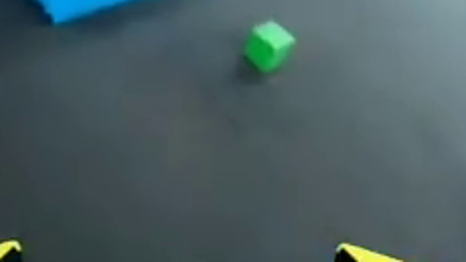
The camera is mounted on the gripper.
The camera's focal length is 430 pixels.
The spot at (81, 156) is 0 centimeters above the work surface.
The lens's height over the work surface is 26 centimeters.
